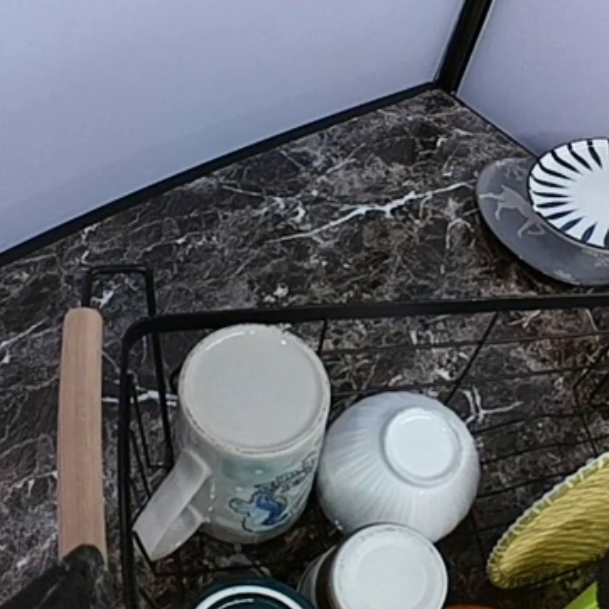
**Question:** Is the patterned mug at (253,390) situated to the left of the gripper? Return a boolean.
**Answer:** true

**Question:** Hey, can you tell me whether the gripper is to the left of the white bowl at (400,464)? Return a boolean.
**Answer:** true

**Question:** Does moving the gripper forward 0.3 m result in the fingertips passing the white bowl at (400,464)? Return a boolean.
**Answer:** true

